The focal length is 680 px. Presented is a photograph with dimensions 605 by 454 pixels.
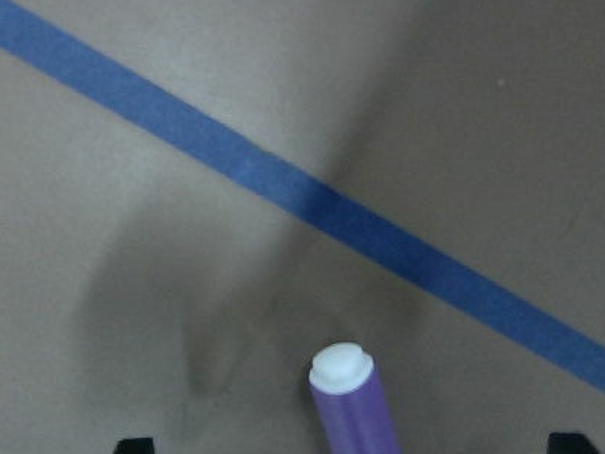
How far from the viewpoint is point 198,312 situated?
0.530 ft

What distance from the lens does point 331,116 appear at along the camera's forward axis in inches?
5.84

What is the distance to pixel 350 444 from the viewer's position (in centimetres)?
16.2

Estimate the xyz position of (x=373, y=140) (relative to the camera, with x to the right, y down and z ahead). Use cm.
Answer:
(1.6, -1.9, 15.0)

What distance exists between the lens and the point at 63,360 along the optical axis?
6.47 inches

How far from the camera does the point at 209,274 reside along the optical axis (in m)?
0.159

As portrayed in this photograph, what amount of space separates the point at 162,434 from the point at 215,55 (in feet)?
0.308

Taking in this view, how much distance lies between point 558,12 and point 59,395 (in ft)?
0.475

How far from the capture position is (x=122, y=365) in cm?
16.5

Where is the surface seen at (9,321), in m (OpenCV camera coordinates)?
(-0.069, 0.022, 0.161)

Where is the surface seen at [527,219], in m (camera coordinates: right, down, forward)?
(0.051, -0.002, 0.156)

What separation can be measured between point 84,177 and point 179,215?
2.3 centimetres

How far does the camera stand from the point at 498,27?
143 millimetres

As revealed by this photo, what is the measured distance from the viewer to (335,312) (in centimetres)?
16.2

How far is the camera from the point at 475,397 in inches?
6.69

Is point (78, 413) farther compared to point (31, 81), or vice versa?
point (78, 413)

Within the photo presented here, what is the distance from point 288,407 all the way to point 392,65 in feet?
0.283

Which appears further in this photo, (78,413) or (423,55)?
(78,413)

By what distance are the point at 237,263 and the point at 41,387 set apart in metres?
0.058

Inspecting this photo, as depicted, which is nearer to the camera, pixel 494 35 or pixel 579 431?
pixel 494 35

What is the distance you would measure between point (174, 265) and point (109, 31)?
2.11 inches
